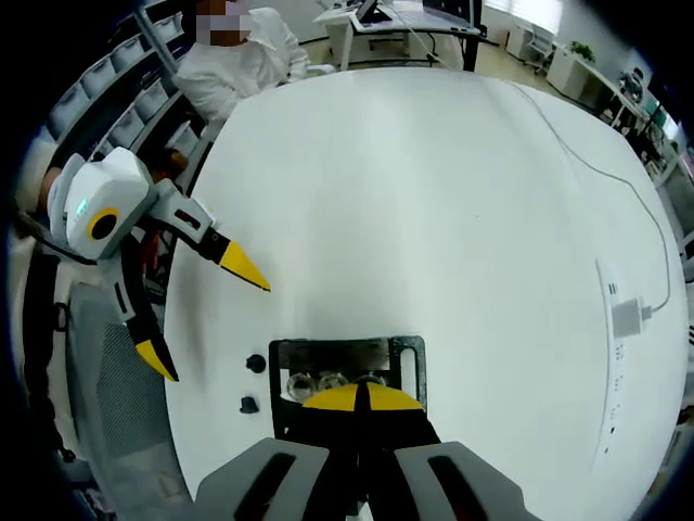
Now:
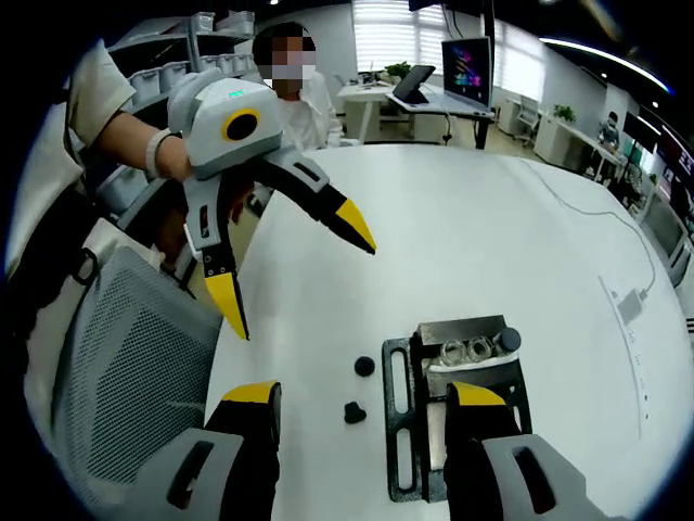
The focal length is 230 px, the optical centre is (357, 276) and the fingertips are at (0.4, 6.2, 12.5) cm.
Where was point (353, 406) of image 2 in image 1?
[247, 401]
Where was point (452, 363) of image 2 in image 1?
[301, 395]
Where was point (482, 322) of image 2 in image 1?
[362, 349]
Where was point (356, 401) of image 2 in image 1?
[250, 395]
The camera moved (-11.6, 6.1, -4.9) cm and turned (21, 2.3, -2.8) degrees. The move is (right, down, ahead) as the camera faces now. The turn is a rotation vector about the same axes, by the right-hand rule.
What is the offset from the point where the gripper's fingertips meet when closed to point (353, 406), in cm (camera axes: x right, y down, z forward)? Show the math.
Same point in image 1: (247, 401)
Lens distortion: too large to triangulate
Estimated depth ≈ 16.8 cm
Right of the camera ≈ -0.4 cm
Down from the camera ≈ 10.7 cm
From the fingertips = (right, down, depth) − fingertips = (-0.4, 10.7, 16.8) − (0.4, 6.2, 12.5) = (-0.8, 4.5, 4.3) cm
Would closing now pinch that exact spot? no
